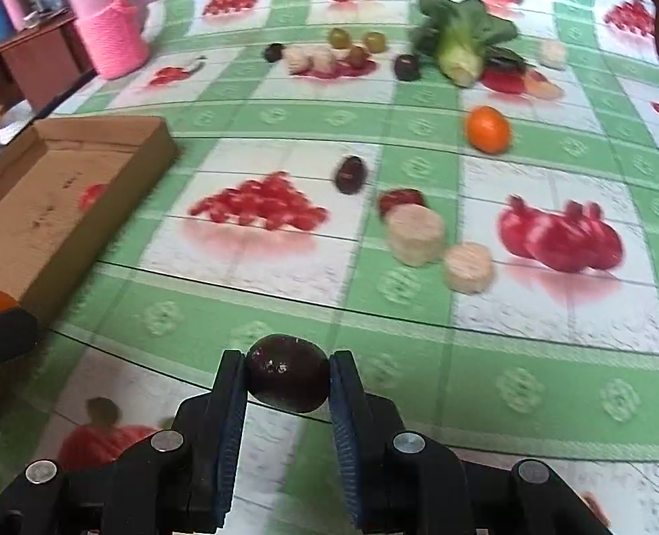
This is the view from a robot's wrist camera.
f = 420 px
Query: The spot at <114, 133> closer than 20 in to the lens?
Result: yep
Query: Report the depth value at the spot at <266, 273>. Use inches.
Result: It's roughly 9 in from the lens.
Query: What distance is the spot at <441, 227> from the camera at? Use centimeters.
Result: Approximately 22 cm.
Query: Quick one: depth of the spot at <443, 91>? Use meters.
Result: 0.34 m or so.
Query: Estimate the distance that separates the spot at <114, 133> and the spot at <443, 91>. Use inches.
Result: Just about 11 in.
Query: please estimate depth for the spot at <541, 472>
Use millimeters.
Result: It's 66 mm away.
